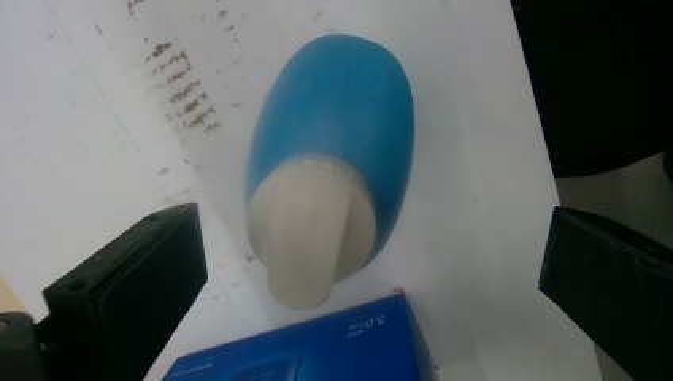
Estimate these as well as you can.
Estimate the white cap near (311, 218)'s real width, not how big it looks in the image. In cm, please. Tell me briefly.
Somewhere near 3.2 cm.
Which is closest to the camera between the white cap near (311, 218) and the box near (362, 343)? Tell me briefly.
The white cap, by the look of it.
